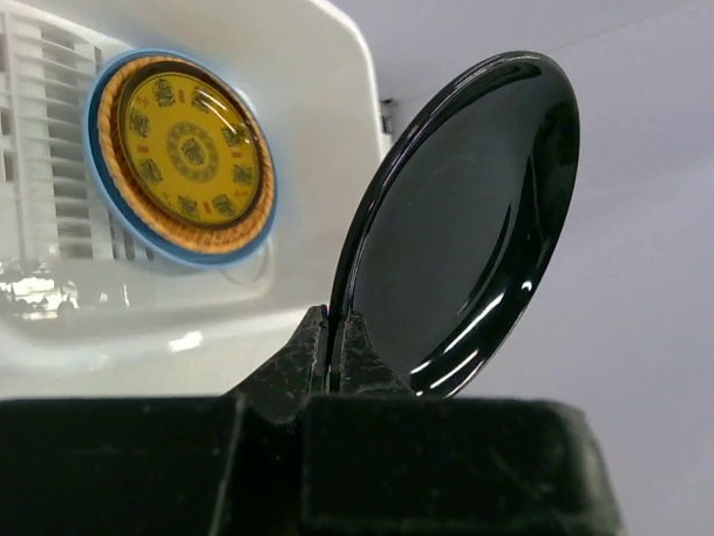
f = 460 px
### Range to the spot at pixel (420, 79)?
81 cm.

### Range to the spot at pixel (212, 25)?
39 cm.

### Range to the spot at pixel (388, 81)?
81 cm.

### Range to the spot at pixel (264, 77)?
48 cm.

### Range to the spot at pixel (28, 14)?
33 cm.

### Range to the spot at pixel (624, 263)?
70 cm.

